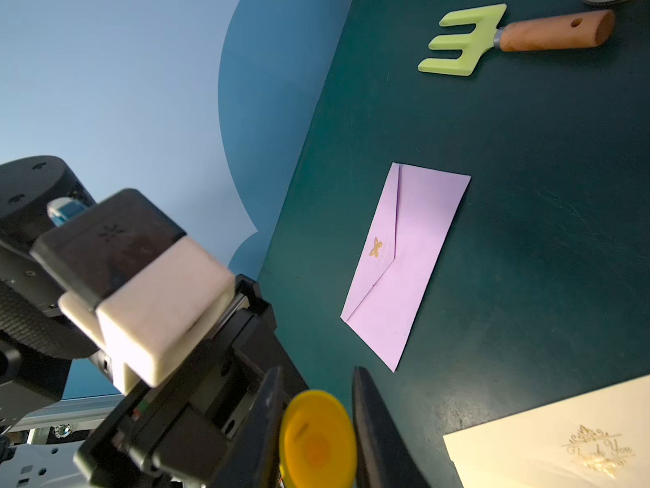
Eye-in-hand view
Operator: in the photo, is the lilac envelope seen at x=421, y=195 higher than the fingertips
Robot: yes
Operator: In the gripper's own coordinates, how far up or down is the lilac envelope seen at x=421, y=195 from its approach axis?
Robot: down by 27 mm
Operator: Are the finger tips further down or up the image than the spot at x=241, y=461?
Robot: up
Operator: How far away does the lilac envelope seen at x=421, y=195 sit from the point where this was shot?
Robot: 334 mm
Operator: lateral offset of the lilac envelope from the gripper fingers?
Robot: right by 130 mm
